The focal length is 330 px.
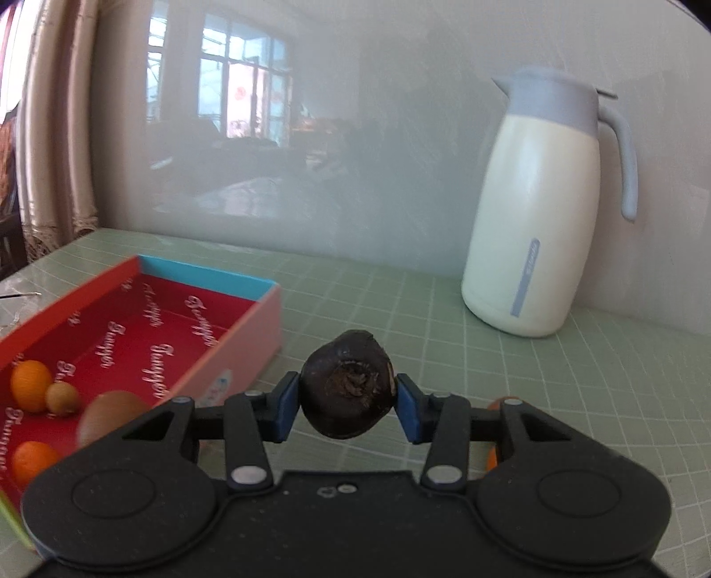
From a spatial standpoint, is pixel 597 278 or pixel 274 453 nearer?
pixel 274 453

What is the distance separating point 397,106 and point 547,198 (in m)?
0.220

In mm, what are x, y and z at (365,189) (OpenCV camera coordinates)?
(23, -148, 416)

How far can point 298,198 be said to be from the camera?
1.467ft

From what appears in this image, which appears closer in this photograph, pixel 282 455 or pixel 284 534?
pixel 284 534

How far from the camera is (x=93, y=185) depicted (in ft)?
1.729

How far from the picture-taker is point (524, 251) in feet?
0.868

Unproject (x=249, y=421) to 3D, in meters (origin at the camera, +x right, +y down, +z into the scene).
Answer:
(-0.025, 0.030, 0.078)

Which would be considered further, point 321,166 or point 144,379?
point 321,166

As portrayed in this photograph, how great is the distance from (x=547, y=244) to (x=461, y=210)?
0.507ft

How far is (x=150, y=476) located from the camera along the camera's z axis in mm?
50

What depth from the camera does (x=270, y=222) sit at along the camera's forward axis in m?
0.476

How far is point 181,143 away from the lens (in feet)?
1.504

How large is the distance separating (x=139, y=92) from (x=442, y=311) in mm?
640

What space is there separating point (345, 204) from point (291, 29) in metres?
0.273

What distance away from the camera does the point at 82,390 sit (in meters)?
0.189

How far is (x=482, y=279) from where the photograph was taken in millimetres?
308

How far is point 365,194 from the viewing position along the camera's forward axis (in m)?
0.419

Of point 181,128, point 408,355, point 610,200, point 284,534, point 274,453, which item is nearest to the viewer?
point 284,534

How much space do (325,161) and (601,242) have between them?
0.390 meters

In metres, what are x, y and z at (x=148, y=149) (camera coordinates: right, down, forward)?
(-0.368, -0.282, 0.481)

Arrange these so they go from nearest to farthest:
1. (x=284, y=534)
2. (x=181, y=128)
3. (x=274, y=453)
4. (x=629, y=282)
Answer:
1. (x=284, y=534)
2. (x=274, y=453)
3. (x=629, y=282)
4. (x=181, y=128)

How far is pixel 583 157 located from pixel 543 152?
0.041 m
